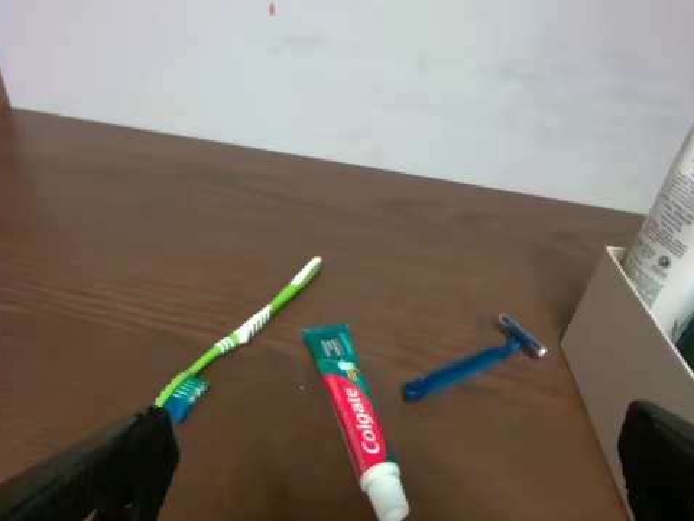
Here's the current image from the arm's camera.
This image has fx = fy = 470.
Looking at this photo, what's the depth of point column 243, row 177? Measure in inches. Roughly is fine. 22
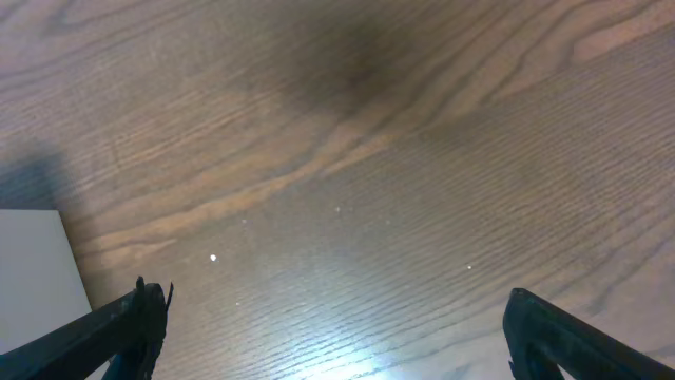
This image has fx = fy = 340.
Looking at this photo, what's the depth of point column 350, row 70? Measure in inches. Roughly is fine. 12
